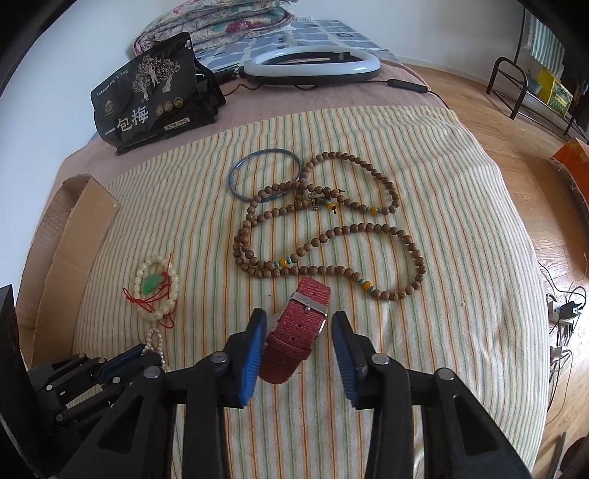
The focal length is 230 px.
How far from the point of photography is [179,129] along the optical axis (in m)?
0.270

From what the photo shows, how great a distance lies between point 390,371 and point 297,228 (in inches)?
5.04

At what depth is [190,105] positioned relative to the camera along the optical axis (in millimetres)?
237

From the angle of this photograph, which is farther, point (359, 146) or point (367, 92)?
point (367, 92)

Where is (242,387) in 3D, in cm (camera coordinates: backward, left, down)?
(-6.5, 1.8, 4.4)

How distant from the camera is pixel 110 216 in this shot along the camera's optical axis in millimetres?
213

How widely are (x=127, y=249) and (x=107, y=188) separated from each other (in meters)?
0.165

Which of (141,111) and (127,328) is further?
(141,111)

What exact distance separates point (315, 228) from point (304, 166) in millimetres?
68

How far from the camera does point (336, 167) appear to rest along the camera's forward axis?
19.6cm

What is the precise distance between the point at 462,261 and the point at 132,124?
470 millimetres

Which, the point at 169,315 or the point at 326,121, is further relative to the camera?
the point at 326,121

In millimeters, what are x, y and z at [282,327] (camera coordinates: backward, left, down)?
(-97, 6, 32)

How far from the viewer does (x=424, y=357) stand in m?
0.127

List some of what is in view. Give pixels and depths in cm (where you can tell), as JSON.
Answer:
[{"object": "blue bangle", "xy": [263, 172]}, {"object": "red-strap watch", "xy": [297, 331], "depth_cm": 9.7}, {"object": "black snack bag", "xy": [151, 99], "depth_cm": 22.5}, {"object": "metal rack", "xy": [522, 99]}, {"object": "white ring light", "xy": [312, 62]}, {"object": "brown wooden bead necklace", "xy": [331, 235]}]

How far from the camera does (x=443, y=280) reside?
14.6 cm

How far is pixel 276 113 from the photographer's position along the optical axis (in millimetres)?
254

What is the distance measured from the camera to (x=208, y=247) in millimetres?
181
